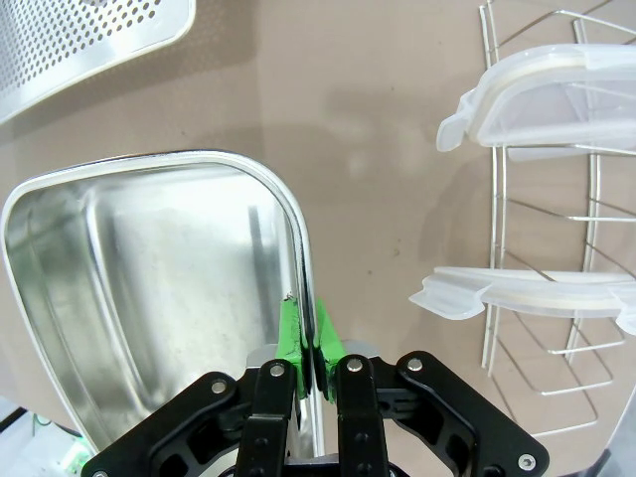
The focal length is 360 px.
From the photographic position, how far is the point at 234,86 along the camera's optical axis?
266mm

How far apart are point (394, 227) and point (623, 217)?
0.200 meters

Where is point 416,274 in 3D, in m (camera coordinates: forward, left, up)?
(0.266, -0.072, -0.024)

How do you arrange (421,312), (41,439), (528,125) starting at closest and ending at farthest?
(528,125) → (421,312) → (41,439)

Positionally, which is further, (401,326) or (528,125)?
(401,326)

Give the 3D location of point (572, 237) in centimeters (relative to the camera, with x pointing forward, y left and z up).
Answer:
(23.7, -19.7, 0.5)

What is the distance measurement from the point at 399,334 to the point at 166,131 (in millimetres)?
261

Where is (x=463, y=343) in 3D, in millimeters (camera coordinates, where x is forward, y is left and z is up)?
(269, -114, -81)

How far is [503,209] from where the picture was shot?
0.802ft

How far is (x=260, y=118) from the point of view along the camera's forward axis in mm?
267

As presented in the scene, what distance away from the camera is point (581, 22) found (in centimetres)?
20.0

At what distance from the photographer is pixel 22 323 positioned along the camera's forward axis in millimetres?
383

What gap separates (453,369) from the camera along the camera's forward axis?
27.4cm

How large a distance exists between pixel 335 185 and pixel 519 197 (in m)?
0.140

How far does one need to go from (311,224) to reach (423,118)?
0.378ft

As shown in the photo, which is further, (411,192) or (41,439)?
(41,439)

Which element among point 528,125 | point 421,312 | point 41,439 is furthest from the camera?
point 41,439

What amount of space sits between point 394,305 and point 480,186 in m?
0.112

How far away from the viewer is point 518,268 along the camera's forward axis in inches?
9.90

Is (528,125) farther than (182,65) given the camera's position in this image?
No

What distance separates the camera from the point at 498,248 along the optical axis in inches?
9.90

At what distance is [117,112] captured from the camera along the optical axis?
294mm

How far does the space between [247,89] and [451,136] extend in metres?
0.160
